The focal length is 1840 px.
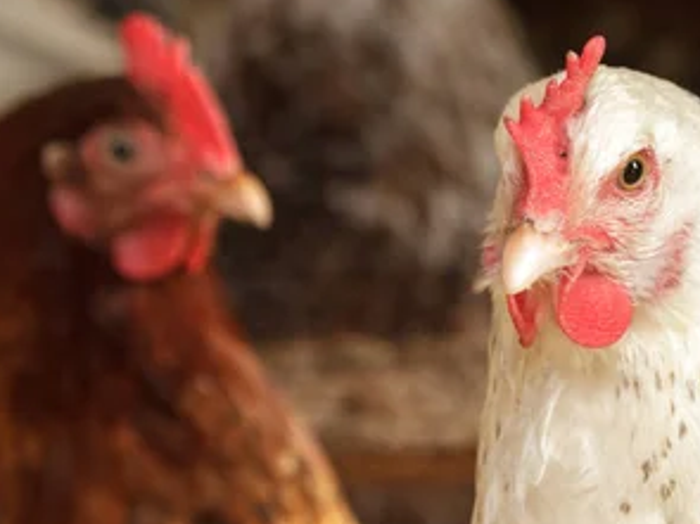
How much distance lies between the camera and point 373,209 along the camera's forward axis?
7.18ft

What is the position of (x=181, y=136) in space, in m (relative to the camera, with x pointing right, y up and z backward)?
(-0.13, 0.09, -1.39)

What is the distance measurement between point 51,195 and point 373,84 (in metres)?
0.92

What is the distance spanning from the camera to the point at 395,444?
181 cm

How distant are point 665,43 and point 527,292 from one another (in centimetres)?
233

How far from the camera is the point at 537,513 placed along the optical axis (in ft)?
3.12

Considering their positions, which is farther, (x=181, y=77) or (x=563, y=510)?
(x=181, y=77)

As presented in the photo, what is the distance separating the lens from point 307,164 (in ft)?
7.25

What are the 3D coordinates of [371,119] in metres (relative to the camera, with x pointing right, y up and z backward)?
(0.03, 0.17, -2.23)

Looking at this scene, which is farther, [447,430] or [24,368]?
[447,430]

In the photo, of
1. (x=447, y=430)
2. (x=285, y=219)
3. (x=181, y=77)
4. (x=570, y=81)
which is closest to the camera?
(x=570, y=81)

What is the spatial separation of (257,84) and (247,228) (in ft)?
0.61

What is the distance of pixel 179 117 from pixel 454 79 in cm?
97

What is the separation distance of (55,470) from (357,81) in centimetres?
96

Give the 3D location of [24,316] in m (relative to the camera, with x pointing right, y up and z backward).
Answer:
(-0.25, -0.04, -1.40)

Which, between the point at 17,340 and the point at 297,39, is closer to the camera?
the point at 17,340

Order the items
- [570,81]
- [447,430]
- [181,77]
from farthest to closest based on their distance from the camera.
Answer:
[447,430] > [181,77] > [570,81]

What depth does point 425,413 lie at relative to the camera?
1.87 meters

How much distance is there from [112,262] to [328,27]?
94 cm

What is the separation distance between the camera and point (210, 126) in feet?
4.56

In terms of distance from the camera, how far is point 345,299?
219cm

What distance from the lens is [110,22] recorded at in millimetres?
2711

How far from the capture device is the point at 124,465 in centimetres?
141
